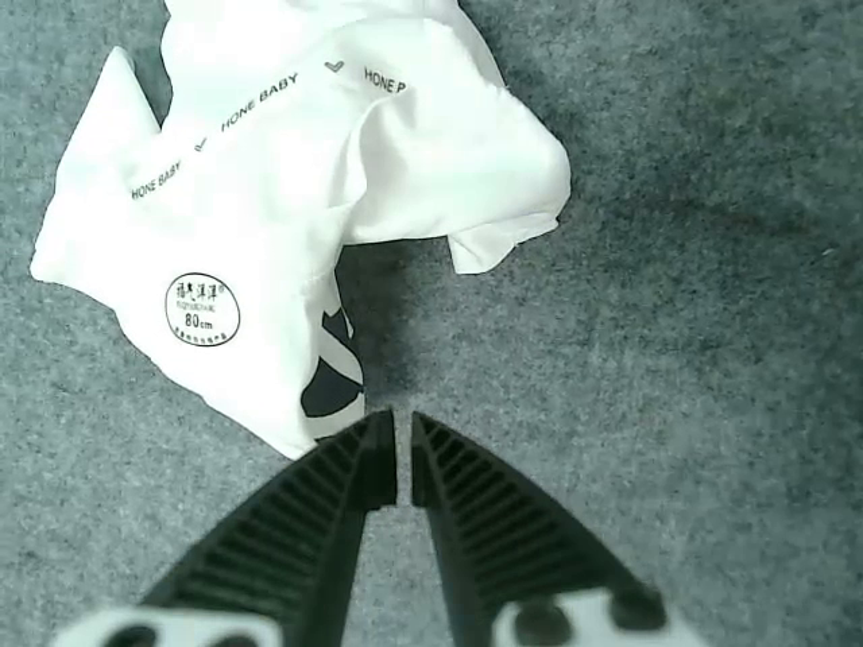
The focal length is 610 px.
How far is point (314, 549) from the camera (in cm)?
8.7
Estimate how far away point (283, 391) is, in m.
0.173
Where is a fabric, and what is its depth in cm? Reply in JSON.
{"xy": [333, 124], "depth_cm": 17.2}
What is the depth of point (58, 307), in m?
0.265
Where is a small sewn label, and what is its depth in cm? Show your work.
Location: (202, 309)
Edges: (202, 274), (202, 345)
Apparent span = 345 − 274 = 71 px
Real span ≈ 2.1 cm
Depth = focal length × real span ÷ apparent span = 610 × 2.1 ÷ 71 = 18.0 cm
